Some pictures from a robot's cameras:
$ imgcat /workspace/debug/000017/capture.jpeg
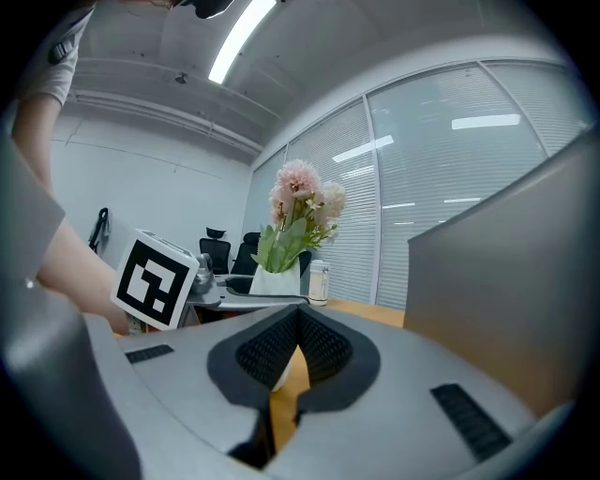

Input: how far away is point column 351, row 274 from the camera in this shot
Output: About 82.0 cm from the camera.
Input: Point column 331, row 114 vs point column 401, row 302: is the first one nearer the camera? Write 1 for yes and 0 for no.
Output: 0
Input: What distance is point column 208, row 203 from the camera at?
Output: Approximately 210.3 cm.
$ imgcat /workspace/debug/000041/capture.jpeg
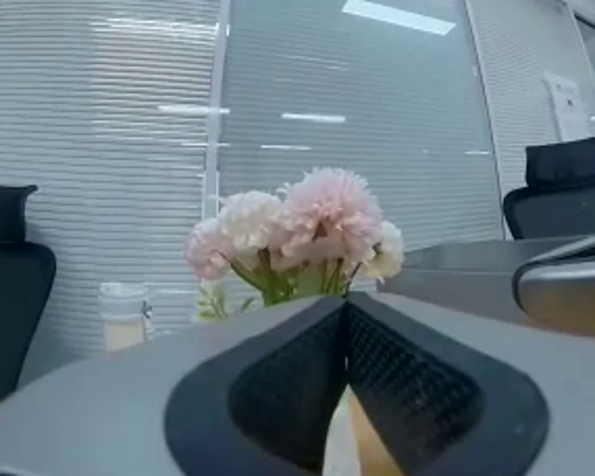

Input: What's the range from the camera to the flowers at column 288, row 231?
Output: Around 18.5 cm.
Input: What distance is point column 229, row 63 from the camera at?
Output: Maybe 84.6 cm.
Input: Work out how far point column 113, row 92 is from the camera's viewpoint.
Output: 78.1 cm or so.
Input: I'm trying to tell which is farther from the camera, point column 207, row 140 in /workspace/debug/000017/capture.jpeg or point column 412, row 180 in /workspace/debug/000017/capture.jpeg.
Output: Point column 207, row 140 in /workspace/debug/000017/capture.jpeg.
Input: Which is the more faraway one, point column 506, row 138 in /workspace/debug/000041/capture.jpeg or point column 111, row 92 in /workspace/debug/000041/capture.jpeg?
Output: Probably point column 506, row 138 in /workspace/debug/000041/capture.jpeg.
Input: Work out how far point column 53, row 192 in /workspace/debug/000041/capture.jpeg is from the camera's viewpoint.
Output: Around 77.1 cm.
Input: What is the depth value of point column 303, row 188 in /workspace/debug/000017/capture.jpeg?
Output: Around 16.9 cm.
